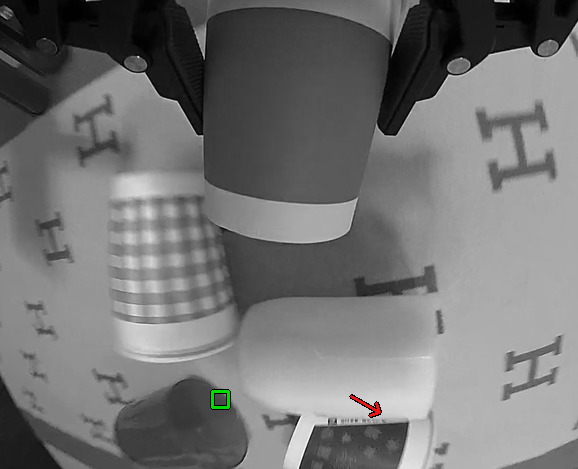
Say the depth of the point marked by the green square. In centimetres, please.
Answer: 21.4 centimetres
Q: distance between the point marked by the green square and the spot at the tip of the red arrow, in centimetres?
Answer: 13.1 centimetres
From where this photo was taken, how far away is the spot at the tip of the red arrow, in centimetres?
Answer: 12.8 centimetres
